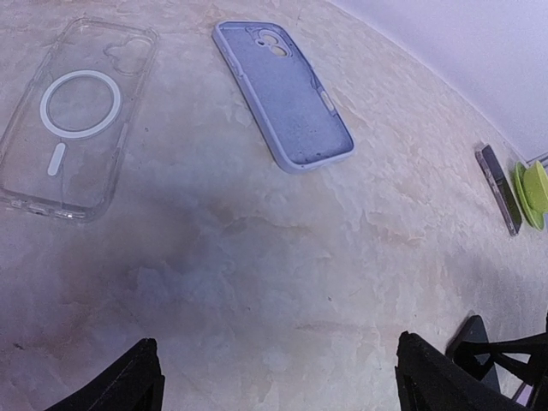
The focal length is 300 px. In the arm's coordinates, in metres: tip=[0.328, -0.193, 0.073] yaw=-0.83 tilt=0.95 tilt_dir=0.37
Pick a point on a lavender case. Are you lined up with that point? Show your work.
Lavender case: pixel (282, 95)
Going straight down, the gripper lands at: (220, 345)
Error right in the picture ~ 0.038 m
Error up in the picture ~ 0.181 m
Picture right, in the arm's axes = (cos(yaw), sin(yaw)) = (cos(-0.83), sin(-0.83)) = (0.675, -0.738)
Picture up, in the arm's axes = (-sin(yaw), cos(yaw)) = (0.738, 0.675)
Move = error right * picture right + error up * picture up = 0.038 * (0.675, -0.738) + 0.181 * (0.738, 0.675) = (0.159, 0.094) m
Target = tip + move = (0.328, -0.193) + (0.159, 0.094) = (0.487, -0.099) m
Length of the move = sqrt(0.159**2 + 0.094**2) = 0.185 m
Lined up (within 0.02 m)? 0.185 >= 0.02, so no
